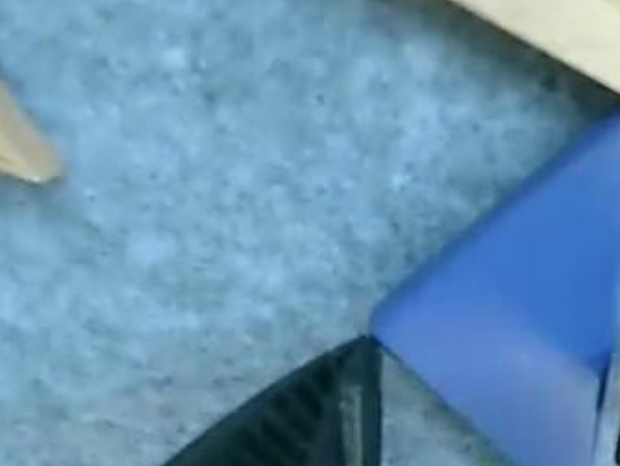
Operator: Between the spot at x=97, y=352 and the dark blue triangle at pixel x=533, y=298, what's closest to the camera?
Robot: That's the dark blue triangle at pixel x=533, y=298.
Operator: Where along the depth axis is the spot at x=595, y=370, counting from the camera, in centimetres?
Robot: About 11.3 centimetres.
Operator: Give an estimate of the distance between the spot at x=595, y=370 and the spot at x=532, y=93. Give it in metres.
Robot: Looks like 0.040 metres.
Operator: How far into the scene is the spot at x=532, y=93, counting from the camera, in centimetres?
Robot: About 10.7 centimetres from the camera.
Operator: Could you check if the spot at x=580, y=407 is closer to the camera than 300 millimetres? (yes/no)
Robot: Yes
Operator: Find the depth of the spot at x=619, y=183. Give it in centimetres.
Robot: It's roughly 10.2 centimetres from the lens.
